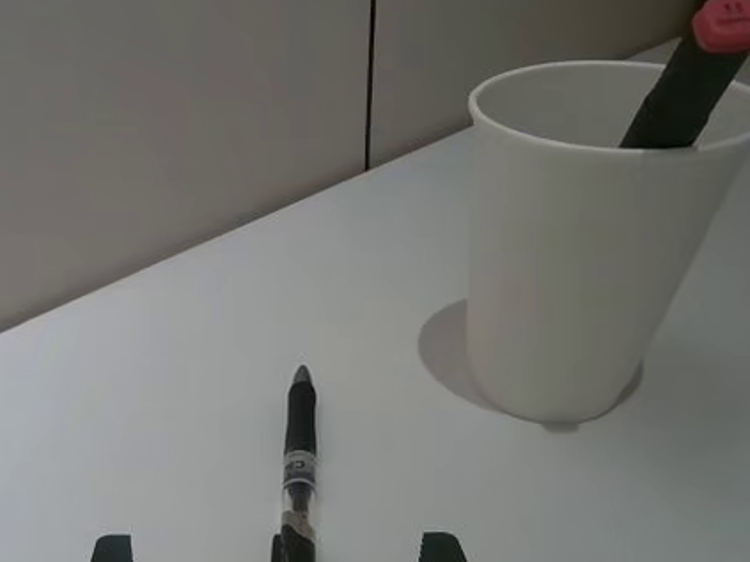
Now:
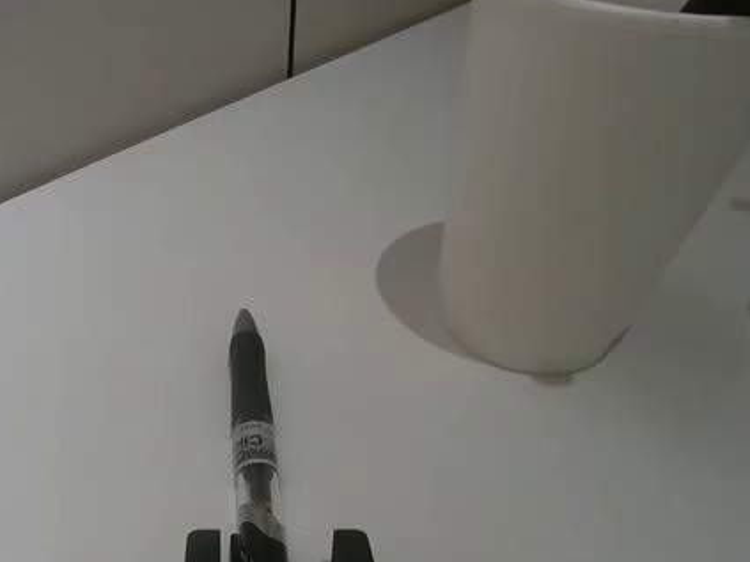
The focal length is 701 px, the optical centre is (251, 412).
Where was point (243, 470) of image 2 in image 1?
[288, 487]
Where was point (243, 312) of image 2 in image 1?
[302, 368]
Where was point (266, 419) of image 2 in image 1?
[311, 450]
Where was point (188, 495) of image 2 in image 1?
[249, 509]
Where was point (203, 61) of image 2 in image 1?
[286, 161]
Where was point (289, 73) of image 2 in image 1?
[366, 167]
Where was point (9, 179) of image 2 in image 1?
[125, 261]
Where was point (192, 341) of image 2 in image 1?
[261, 391]
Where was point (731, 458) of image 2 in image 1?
[716, 498]
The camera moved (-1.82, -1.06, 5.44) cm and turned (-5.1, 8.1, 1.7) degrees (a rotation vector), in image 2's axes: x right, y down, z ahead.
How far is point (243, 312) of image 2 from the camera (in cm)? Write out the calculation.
Match in image 1: (302, 368)
Lens distortion: small
Without the rotation = (302, 368) rotated by (5.1, -8.1, -1.7) degrees = (200, 305)
Parallax in x = 200 - 243 = -43 px
Pixels from centre = 200 - 251 = -51 px
Depth = (focal length * move right - pixels from centre * move ahead) / parallax = (701 * (-1.82) - (-51) * 5.44) / (-43) = (-1275.82 - (-277.44)) / (-43) = -998.38 / (-43) = 23.2 cm
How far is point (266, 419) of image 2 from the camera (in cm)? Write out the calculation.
Match in image 1: (311, 450)
Lens distortion: small
Without the rotation = (311, 450) rotated by (5.1, -8.1, -1.7) degrees = (212, 387)
Parallax in x = 212 - 266 = -54 px
Pixels from centre = 212 - 251 = -39 px
Depth = (focal length * move right - pixels from centre * move ahead) / parallax = (701 * (-1.82) - (-39) * 5.44) / (-54) = (-1275.82 - (-212.16)) / (-54) = -1063.66 / (-54) = 19.7 cm
